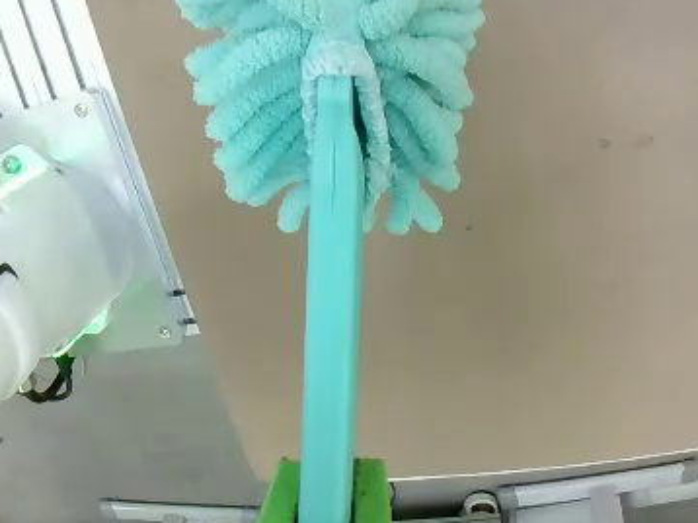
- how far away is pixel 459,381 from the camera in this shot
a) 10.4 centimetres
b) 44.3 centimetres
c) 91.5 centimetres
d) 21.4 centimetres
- b)
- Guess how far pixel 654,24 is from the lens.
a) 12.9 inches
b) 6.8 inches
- a)
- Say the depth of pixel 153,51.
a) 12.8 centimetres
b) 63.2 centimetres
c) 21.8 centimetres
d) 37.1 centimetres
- d)
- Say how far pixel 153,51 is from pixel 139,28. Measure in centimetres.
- 1.6 centimetres.
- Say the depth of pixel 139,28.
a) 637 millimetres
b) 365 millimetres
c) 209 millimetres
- b)
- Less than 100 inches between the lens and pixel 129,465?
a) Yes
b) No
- a)
